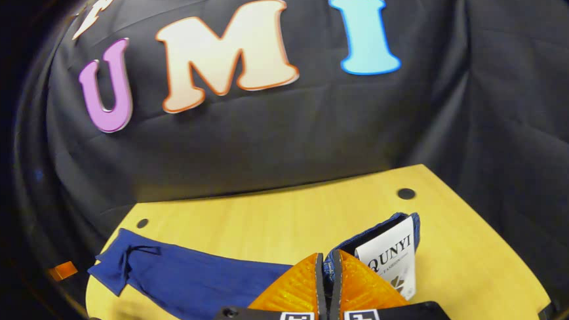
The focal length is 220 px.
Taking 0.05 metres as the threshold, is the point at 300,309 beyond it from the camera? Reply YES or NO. YES
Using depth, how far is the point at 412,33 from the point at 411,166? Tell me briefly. roughly 0.487 metres
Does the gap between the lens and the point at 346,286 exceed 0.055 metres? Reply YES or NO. YES
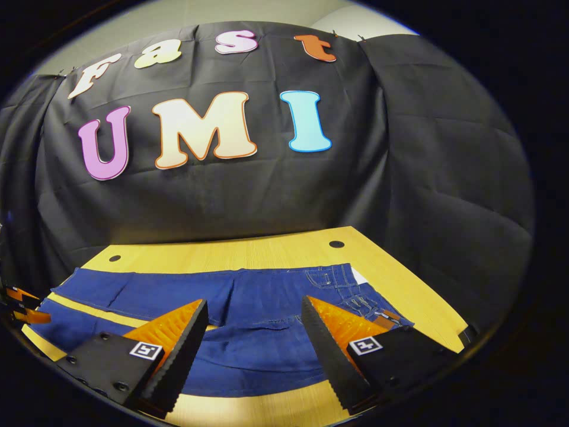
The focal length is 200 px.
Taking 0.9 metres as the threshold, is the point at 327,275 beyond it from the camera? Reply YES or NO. NO
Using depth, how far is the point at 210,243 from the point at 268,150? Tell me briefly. roughly 0.409 metres
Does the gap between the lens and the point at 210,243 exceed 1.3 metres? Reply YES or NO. NO
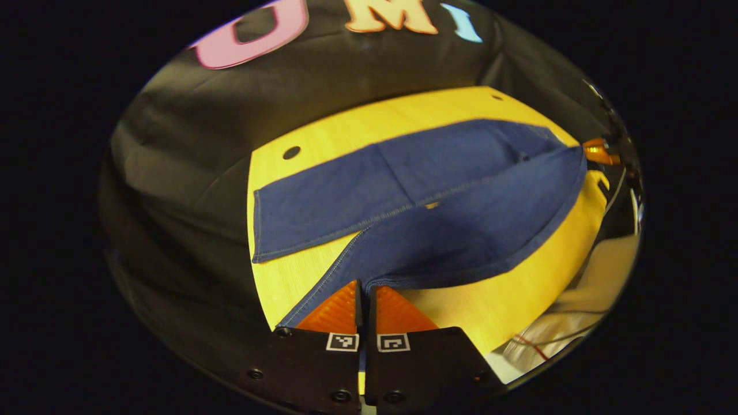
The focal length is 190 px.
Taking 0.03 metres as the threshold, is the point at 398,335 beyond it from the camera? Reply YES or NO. YES
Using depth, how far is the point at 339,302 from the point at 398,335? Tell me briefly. roughly 0.051 metres
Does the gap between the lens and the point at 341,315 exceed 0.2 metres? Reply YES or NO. NO
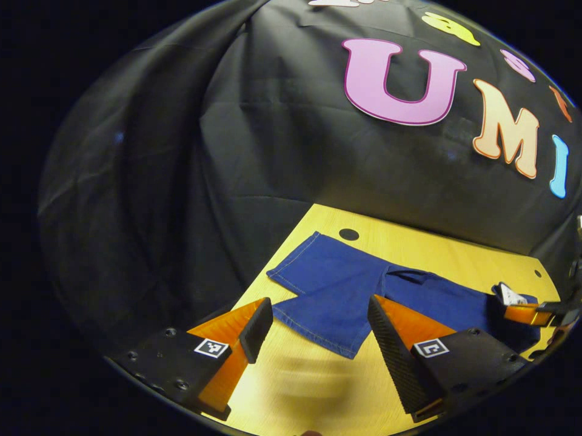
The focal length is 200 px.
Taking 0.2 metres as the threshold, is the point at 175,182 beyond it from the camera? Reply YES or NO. YES
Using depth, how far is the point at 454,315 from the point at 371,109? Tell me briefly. roughly 0.567 metres
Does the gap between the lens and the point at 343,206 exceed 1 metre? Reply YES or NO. NO
